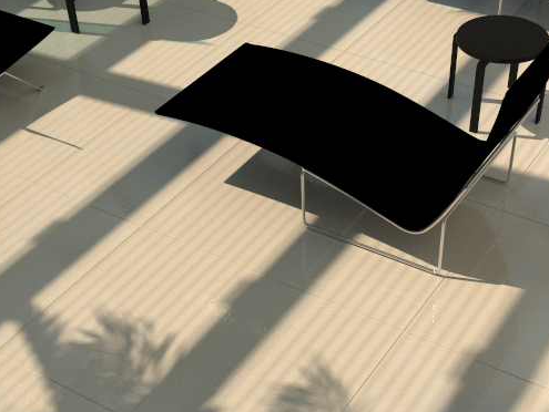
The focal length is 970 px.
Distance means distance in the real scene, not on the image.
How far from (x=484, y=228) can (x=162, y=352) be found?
1.91 m

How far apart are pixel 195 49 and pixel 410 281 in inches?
112

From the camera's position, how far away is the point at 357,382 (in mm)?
4439

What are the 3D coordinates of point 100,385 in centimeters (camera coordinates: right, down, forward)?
(-82, 85, 449)

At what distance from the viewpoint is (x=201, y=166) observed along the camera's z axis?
5874mm

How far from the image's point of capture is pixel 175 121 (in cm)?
629

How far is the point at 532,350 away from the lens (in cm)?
456

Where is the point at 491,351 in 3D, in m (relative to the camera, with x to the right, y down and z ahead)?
(1.04, 0.70, 4.56)

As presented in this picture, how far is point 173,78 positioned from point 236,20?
35.6 inches

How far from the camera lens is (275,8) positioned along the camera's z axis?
748 centimetres

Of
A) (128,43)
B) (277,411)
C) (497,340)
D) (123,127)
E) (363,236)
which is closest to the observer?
(277,411)

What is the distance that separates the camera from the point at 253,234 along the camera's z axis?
5.34 m

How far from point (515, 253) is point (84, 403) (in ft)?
7.77

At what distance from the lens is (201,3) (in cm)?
759

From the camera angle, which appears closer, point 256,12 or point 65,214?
point 65,214

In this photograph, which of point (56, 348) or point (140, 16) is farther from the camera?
point (140, 16)

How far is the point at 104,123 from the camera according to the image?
248 inches

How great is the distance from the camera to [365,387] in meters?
4.42

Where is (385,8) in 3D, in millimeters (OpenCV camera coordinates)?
(833, -1471, 7415)

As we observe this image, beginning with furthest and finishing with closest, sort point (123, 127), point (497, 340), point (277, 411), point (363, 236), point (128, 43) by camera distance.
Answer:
point (128, 43) > point (123, 127) > point (363, 236) > point (497, 340) > point (277, 411)

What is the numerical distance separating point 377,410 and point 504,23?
286cm

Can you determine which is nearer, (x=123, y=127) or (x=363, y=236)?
(x=363, y=236)

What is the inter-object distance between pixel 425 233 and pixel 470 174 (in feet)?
2.68
